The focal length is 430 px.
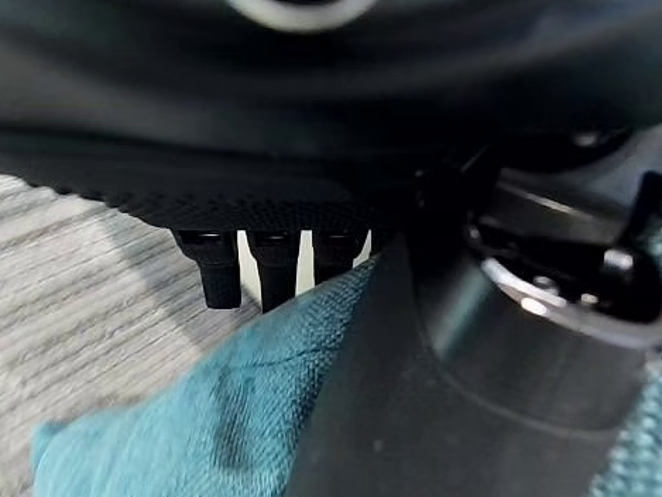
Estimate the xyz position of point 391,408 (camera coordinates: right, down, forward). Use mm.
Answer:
(10, 26, 68)

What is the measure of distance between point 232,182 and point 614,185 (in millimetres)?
59

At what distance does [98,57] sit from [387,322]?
0.055 m

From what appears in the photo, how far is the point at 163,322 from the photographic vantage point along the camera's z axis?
1.132 feet

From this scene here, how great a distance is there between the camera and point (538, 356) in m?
0.057

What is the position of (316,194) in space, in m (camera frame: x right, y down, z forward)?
(-0.003, -0.009, 0.076)

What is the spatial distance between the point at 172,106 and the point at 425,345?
49mm

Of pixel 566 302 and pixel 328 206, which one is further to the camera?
pixel 328 206

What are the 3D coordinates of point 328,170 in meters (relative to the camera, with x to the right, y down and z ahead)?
(0.000, -0.012, 0.067)

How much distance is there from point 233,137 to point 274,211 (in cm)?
2.4

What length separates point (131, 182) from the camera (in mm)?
74

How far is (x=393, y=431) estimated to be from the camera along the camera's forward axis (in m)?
0.068

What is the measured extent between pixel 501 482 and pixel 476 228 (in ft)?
0.125

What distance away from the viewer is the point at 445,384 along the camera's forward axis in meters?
0.062

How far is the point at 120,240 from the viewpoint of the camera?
0.355m

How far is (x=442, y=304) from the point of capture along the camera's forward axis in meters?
0.063

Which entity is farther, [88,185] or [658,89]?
[88,185]

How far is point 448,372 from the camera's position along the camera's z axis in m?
0.062

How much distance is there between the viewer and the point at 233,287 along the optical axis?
5.22 inches

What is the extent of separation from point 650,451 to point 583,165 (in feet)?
0.140
